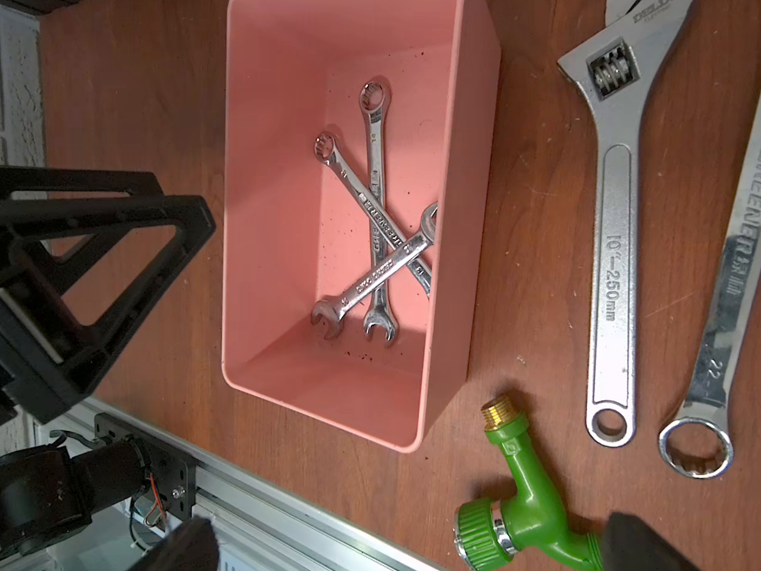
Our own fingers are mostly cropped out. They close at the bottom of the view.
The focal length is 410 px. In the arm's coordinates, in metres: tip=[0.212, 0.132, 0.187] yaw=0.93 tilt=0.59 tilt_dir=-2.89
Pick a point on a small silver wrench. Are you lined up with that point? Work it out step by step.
Small silver wrench: at (329, 310)
Going straight down, the gripper lands at: (553, 373)
Gap right in the image ≈ -0.173 m
Gap up in the image ≈ 0.027 m
Image right, in the arm's axes = (cos(yaw), sin(yaw)) = (cos(0.93), sin(0.93)) = (0.598, 0.802)
Image up, in the arm's axes = (-sin(yaw), cos(yaw)) = (-0.802, 0.598)
Move = gap right * image right + gap up * image up = -0.173 * (0.598, 0.802) + 0.027 * (-0.802, 0.598) = (-0.125, -0.123) m
Target = tip + move = (0.212, 0.132) + (-0.125, -0.123) = (0.087, 0.009) m
Distance to move = sqrt((-0.125)^2 + (-0.123)^2) = 0.175 m
Lined up (within 0.02 m)? 0.175 >= 0.02, so no
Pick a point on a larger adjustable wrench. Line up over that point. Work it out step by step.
Larger adjustable wrench: at (611, 67)
Going straight down, the gripper lands at: (553, 373)
Gap right in the image ≈ 0.025 m
Gap up in the image ≈ 0.157 m
Image right, in the arm's axes = (cos(yaw), sin(yaw)) = (cos(0.93), sin(0.93)) = (0.598, 0.802)
Image up, in the arm's axes = (-sin(yaw), cos(yaw)) = (-0.802, 0.598)
Move = gap right * image right + gap up * image up = 0.025 * (0.598, 0.802) + 0.157 * (-0.802, 0.598) = (-0.111, 0.114) m
Target = tip + move = (0.212, 0.132) + (-0.111, 0.114) = (0.101, 0.246) m
Distance to move = sqrt((-0.111)^2 + 0.114^2) = 0.159 m
Lined up before the move (within 0.02 m)? 0.159 >= 0.02, so no
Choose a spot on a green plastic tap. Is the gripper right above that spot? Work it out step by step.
Green plastic tap: at (498, 527)
Going straight down, the gripper lands at: (553, 373)
Gap right in the image ≈ -0.024 m
Gap up in the image ≈ -0.085 m
Image right, in the arm's axes = (cos(yaw), sin(yaw)) = (cos(0.93), sin(0.93)) = (0.598, 0.802)
Image up, in the arm's axes = (-sin(yaw), cos(yaw)) = (-0.802, 0.598)
Move = gap right * image right + gap up * image up = -0.024 * (0.598, 0.802) + (-0.085) * (-0.802, 0.598) = (0.054, -0.070) m
Target = tip + move = (0.212, 0.132) + (0.054, -0.070) = (0.266, 0.062) m
Distance to move = sqrt(0.054^2 + (-0.070)^2) = 0.088 m
Lined up (within 0.02 m)? 0.088 >= 0.02, so no
